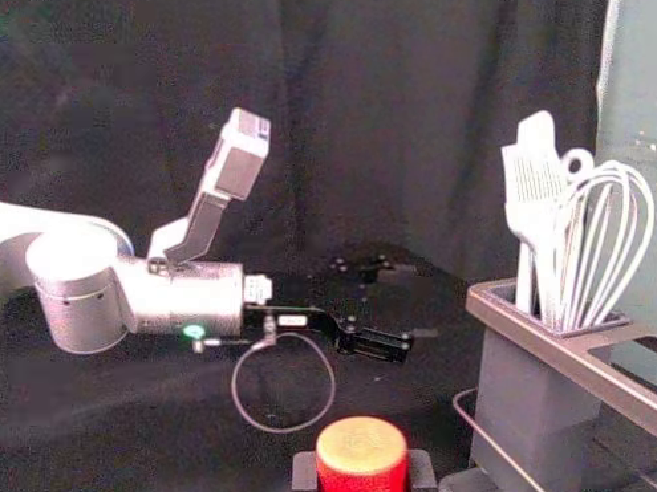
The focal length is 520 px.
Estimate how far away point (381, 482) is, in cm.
12.9
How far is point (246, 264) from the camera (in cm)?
83.1
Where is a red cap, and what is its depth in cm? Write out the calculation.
Location: (363, 478)
Opposite edges: (317, 474), (408, 474)
Apparent span = 408 − 317 = 91 px
True span ≈ 2.3 cm
Distance = focal length × true span / apparent span = 520 × 2.3 / 91 = 13.1 cm
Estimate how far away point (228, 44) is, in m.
0.711
